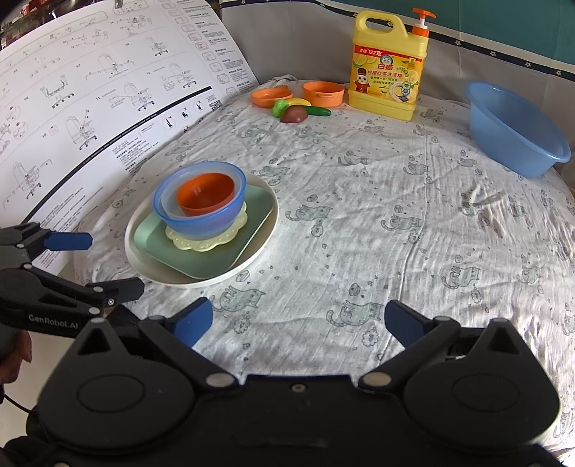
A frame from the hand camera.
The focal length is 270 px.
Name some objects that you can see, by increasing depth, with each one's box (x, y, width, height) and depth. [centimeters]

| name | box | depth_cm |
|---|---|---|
| white round plate | [124, 173, 155, 115] | 24.9 |
| blue bowl | [152, 161, 94, 79] | 25.4 |
| pale yellow scalloped plate | [165, 202, 83, 50] | 27.0 |
| green rectangular tray | [134, 185, 139, 94] | 28.6 |
| orange-red bowl | [176, 172, 59, 44] | 30.1 |
| yellow detergent bottle | [349, 8, 87, 113] | 42.7 |
| brown toy vegetable | [281, 105, 27, 18] | 46.9 |
| green toy vegetable | [272, 99, 17, 19] | 47.9 |
| green toy vegetable | [304, 106, 28, 10] | 49.5 |

